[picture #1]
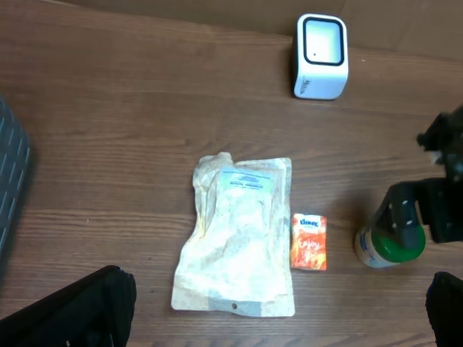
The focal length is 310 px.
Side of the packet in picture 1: right.
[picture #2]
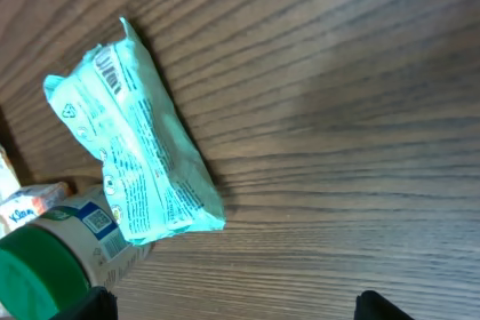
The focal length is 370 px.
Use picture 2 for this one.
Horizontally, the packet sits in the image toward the left.
